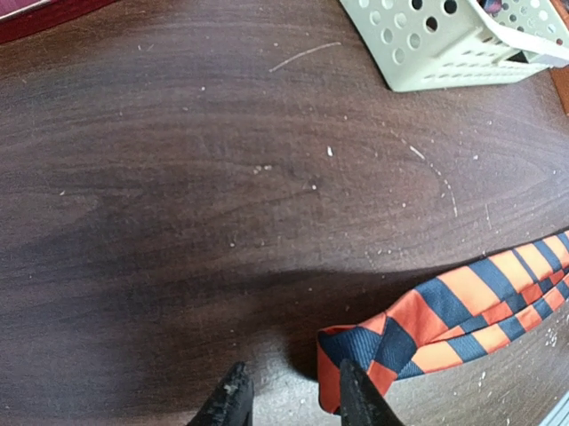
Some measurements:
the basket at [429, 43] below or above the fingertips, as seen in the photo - Above
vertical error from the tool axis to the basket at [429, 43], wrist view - Up by 117 mm
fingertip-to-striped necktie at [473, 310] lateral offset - Right by 110 mm
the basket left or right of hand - Right
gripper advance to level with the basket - 86 mm
